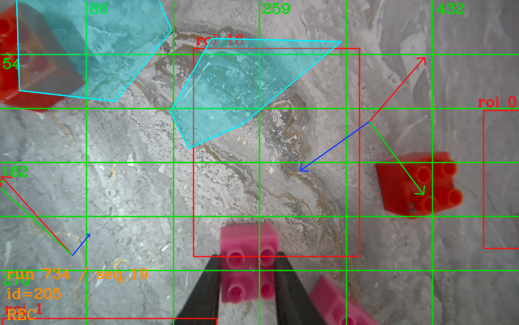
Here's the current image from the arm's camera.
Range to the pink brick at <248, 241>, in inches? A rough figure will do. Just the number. 4
